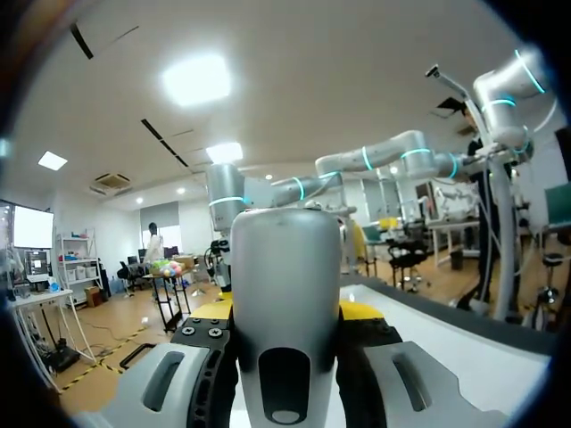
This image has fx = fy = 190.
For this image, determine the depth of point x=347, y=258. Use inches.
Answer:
Roughly 92 in.
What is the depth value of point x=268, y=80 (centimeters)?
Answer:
165 cm, roughly.
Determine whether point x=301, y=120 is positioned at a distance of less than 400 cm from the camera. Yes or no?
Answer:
yes
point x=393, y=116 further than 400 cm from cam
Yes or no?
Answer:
no
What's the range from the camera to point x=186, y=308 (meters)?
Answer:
It's roughly 2.43 m from the lens.
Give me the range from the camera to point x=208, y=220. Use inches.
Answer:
Around 183 in.
